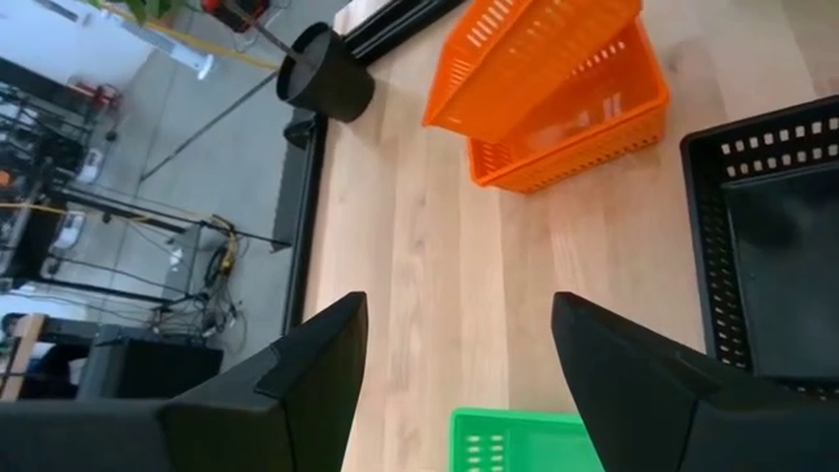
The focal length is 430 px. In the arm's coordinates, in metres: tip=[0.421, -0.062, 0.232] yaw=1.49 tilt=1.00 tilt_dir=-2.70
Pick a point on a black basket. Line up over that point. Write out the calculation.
Black basket: at (762, 161)
Spot straight below the gripper: (665, 397)
Error right in the image ≈ 0.092 m
Error up in the image ≈ 0.128 m
Image right, in the arm's axes = (cos(yaw), sin(yaw)) = (cos(1.49), sin(1.49)) = (0.081, 0.997)
Image up, in the arm's axes = (-sin(yaw), cos(yaw)) = (-0.997, 0.081)
Move = error right × image right + error up × image up = 0.092 × (0.081, 0.997) + 0.128 × (-0.997, 0.081) = (-0.120, 0.102) m
Target = tip + move = (0.421, -0.062) + (-0.120, 0.102) = (0.301, 0.040) m
Distance to move = √((-0.120)² + 0.102²) = 0.157 m
Lined up before moving (within 0.02 m)? 0.157 ≥ 0.02, so no
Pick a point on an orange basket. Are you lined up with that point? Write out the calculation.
Orange basket: at (619, 97)
Spot straight below the gripper: (665, 397)
Error right in the image ≈ 0.025 m (measured in the arm's xy plane; from this camera angle, the point appears left of the landing spot)
Error up in the image ≈ 0.235 m
Image right, in the arm's axes = (cos(yaw), sin(yaw)) = (cos(1.49), sin(1.49)) = (0.081, 0.997)
Image up, in the arm's axes = (-sin(yaw), cos(yaw)) = (-0.997, 0.081)
Move = error right × image right + error up × image up = 0.025 × (0.081, 0.997) + 0.235 × (-0.997, 0.081) = (-0.232, 0.044) m
Target = tip + move = (0.421, -0.062) + (-0.232, 0.044) = (0.189, -0.018) m
Distance to move = √((-0.232)² + 0.044²) = 0.236 m
Lined up (within 0.02 m)? 0.236 ≥ 0.02, so no
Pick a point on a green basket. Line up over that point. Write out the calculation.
Green basket: at (505, 441)
Spot straight below the gripper: (665, 397)
Error right in the image ≈ -0.114 m
Error up in the image ≈ -0.023 m
Image right, in the arm's axes = (cos(yaw), sin(yaw)) = (cos(1.49), sin(1.49)) = (0.081, 0.997)
Image up, in the arm's axes = (-sin(yaw), cos(yaw)) = (-0.997, 0.081)
Move = error right × image right + error up × image up = -0.114 × (0.081, 0.997) + (-0.023) × (-0.997, 0.081) = (0.014, -0.116) m
Target = tip + move = (0.421, -0.062) + (0.014, -0.116) = (0.435, -0.178) m
Distance to move = √(0.014² + (-0.116)²) = 0.117 m
Lined up before moving (within 0.02 m)? 0.117 ≥ 0.02, so no
